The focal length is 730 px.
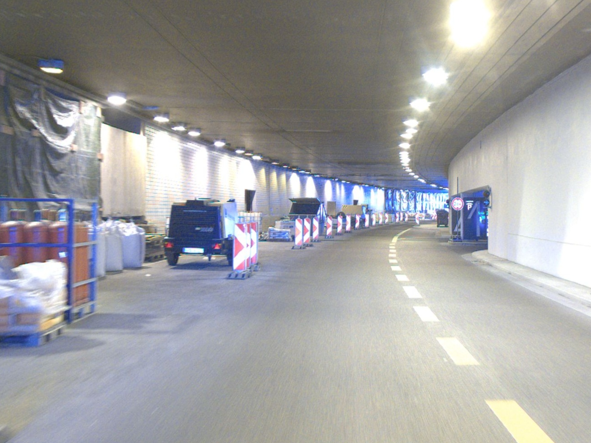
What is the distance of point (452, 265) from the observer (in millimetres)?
20708

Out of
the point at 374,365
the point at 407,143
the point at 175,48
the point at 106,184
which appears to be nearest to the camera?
the point at 374,365

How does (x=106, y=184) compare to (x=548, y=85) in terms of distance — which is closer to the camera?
(x=548, y=85)

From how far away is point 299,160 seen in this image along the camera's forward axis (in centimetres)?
4641

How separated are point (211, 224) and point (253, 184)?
23934mm

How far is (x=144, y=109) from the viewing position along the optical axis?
22704 mm

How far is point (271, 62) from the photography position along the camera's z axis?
15210 mm

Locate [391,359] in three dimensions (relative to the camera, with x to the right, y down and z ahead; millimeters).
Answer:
(1002, 1374, 7576)

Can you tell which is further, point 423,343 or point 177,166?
point 177,166

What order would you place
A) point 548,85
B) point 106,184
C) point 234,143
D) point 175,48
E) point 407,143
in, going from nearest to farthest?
point 175,48, point 548,85, point 106,184, point 407,143, point 234,143

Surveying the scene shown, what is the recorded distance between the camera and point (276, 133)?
2940cm

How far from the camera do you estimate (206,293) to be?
13733 mm

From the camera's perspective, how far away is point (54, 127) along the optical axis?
18.1 m

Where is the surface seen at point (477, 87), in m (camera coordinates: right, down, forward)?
(4.46, -3.14, 17.57)

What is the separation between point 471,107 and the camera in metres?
21.1

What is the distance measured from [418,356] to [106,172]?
15.3m

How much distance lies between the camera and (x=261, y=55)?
47.8 feet

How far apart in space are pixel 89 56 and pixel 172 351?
29.3 ft

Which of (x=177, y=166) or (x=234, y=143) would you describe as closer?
(x=177, y=166)

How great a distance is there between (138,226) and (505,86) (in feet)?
40.8

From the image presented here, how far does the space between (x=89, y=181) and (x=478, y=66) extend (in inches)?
427

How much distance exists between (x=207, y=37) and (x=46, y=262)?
500 cm

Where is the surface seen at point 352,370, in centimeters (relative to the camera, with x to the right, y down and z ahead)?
(56, 138, 708)
